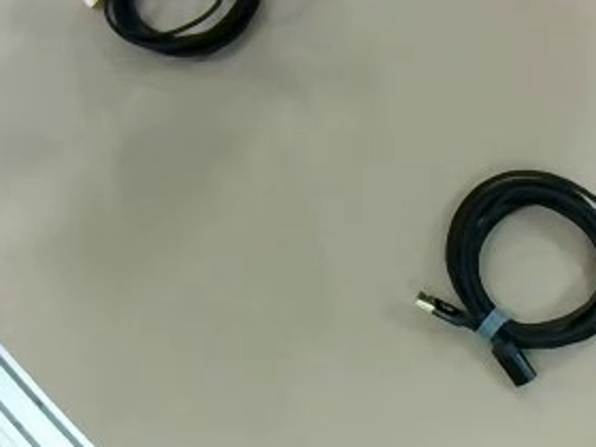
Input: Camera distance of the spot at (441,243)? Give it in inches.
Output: It's roughly 20.7 inches from the lens.
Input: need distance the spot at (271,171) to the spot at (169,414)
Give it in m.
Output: Straight line: 0.185 metres.
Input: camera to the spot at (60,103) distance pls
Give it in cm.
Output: Its depth is about 59.7 centimetres.
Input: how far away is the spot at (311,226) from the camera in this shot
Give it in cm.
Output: Looks like 54.0 centimetres.
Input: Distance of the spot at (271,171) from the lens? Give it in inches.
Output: That's 21.9 inches.
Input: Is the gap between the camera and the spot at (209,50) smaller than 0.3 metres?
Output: no
